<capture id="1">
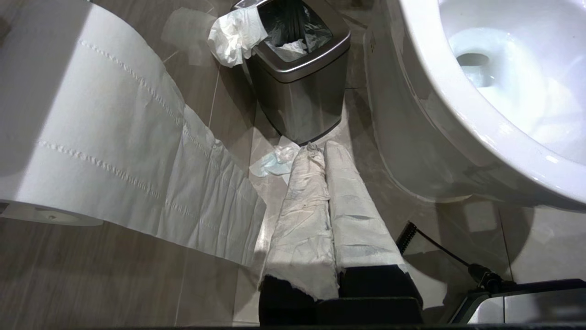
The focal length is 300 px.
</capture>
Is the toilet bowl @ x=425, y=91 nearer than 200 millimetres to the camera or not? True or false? false
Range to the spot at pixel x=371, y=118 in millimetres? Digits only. 838
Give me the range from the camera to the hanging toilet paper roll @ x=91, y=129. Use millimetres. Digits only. 133
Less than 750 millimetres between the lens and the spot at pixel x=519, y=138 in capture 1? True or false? true
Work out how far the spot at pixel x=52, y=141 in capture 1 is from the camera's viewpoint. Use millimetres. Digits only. 120
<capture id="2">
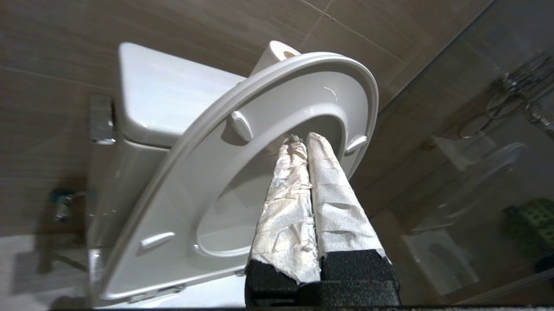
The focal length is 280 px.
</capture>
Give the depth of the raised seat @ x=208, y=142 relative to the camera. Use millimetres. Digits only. 319
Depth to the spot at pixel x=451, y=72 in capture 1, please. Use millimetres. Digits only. 354
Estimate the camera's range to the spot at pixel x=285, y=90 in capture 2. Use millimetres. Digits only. 318
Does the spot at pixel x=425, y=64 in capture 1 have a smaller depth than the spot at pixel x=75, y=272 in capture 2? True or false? true
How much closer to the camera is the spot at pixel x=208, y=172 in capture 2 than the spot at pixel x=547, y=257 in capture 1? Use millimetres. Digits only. 268
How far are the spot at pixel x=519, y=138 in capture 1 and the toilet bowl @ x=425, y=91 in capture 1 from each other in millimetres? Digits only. 115
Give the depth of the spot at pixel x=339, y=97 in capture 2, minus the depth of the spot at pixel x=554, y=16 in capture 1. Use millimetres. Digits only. -110
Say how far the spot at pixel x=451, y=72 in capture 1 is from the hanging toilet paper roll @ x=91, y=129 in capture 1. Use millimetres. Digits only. 370
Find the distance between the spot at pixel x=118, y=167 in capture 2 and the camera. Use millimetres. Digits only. 390
